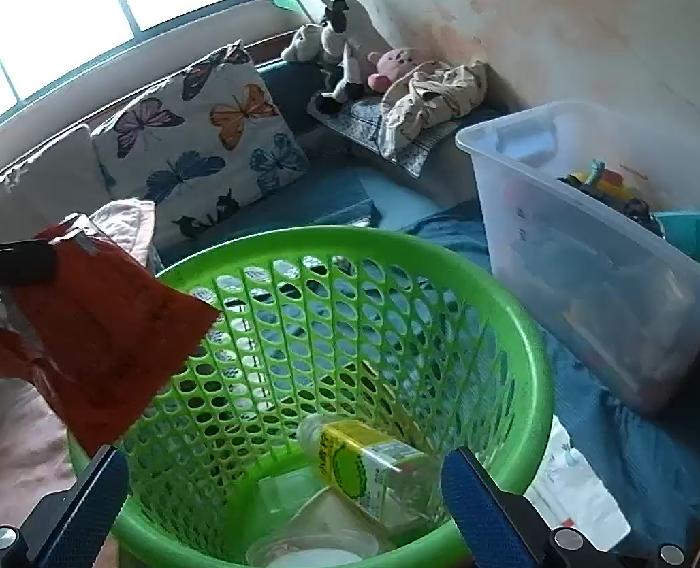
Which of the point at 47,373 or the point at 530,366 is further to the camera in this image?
the point at 530,366

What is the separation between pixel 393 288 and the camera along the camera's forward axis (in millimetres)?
324

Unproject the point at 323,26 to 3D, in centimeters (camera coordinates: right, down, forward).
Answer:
(-5.1, -85.9, 120.2)

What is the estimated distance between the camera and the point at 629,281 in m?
0.389

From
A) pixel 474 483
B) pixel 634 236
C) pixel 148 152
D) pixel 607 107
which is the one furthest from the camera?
pixel 148 152

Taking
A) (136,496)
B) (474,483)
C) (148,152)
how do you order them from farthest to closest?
(148,152)
(136,496)
(474,483)

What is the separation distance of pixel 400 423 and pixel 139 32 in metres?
2.139

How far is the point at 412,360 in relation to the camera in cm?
33.7

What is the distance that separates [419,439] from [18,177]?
52.35 inches

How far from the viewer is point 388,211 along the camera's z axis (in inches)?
37.86

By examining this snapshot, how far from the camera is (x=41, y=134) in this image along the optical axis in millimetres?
1514

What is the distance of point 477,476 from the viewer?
9.2cm

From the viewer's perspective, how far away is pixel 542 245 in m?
0.514

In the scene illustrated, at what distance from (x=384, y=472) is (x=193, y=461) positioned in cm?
15.1

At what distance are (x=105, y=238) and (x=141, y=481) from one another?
0.468 feet

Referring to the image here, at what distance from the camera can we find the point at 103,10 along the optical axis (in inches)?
58.90

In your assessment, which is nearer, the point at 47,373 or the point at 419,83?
the point at 47,373

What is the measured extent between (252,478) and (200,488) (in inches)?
3.44

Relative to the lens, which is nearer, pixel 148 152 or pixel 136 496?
pixel 136 496

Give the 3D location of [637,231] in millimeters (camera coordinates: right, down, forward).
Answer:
(279, -59, 334)

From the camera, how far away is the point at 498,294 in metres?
0.250

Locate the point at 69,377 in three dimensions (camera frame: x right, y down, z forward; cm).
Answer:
(-11.2, 3.6, 13.8)

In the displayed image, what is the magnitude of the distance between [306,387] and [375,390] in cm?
6.6
